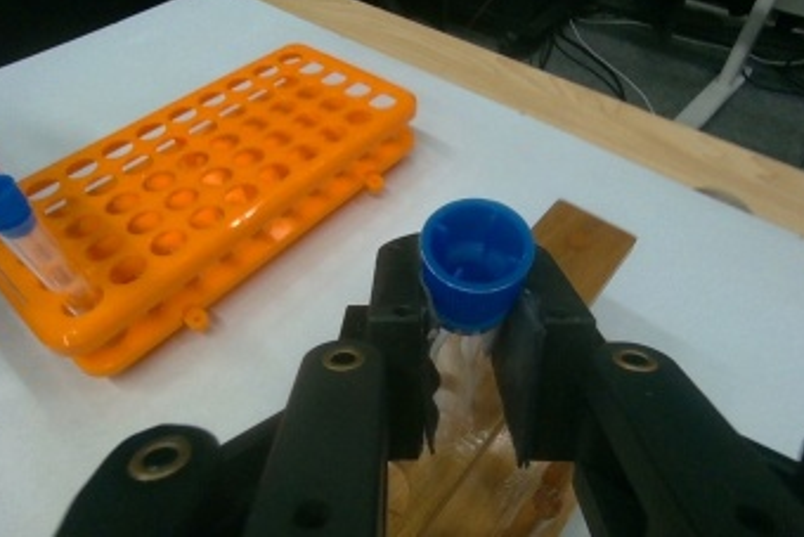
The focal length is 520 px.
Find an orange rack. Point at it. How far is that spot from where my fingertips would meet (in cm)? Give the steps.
Where the fingertips would meet: at (448, 282), depth ≈ 11.2 cm
Orange rack: at (185, 199), depth ≈ 28.1 cm
Forward = object depth - fingertip depth = 28.1 - 11.2 = 16.9 cm
Right of the fingertips ≈ -13.1 cm
Down from the fingertips ≈ -3.5 cm
Total distance = √(forward² + right² + down²) = √(16.9² + (-13.1)² + (-3.5)²) = 21.7 cm
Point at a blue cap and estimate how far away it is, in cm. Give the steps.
Location: (476, 242)
Opposite edges: (477, 199), (477, 332)
Apparent size = 332 - 199 = 133 px
True size ≈ 2.2 cm
Depth = focal length × true size / apparent size = 520 × 2.2 / 133 = 8.6 cm
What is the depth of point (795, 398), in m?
0.243
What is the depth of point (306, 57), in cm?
36.6
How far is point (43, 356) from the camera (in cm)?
26.6
